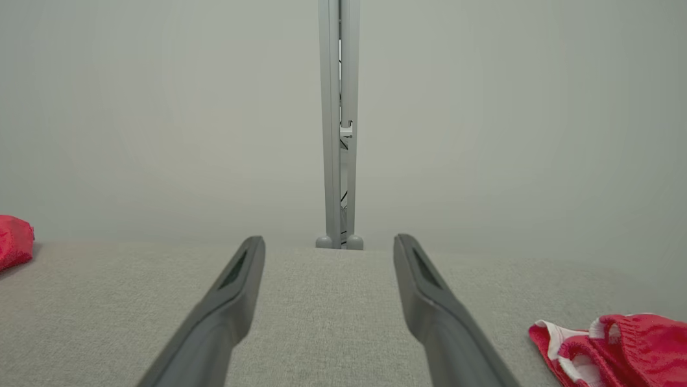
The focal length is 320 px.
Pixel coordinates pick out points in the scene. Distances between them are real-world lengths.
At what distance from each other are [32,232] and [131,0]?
1.479 ft

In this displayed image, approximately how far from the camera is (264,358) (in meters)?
0.26

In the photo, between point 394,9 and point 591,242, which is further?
point 591,242

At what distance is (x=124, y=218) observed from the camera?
29.62 inches

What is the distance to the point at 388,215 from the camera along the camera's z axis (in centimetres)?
71.8

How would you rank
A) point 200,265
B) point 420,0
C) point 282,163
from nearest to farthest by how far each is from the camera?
point 200,265
point 420,0
point 282,163

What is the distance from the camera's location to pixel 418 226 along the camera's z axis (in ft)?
2.36

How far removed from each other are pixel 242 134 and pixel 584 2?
0.65 metres

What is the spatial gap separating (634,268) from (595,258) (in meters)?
0.09

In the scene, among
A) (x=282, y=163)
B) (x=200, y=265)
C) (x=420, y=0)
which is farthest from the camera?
(x=282, y=163)

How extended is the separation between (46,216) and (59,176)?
13.7 centimetres

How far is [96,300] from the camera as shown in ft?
1.06

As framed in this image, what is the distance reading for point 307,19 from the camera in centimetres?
57.5

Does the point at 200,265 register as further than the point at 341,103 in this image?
No

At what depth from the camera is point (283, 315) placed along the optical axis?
308mm

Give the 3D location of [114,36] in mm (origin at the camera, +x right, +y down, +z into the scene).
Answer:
(-454, -312, 594)

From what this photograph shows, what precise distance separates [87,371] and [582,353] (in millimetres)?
390

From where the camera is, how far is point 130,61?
612 millimetres

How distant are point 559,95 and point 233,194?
0.67 m

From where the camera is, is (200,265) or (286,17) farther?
(286,17)

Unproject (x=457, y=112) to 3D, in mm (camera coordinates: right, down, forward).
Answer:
(215, -153, 622)

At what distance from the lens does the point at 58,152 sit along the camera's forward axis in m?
0.69

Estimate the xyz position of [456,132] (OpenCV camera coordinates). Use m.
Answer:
(0.217, -0.117, 0.637)
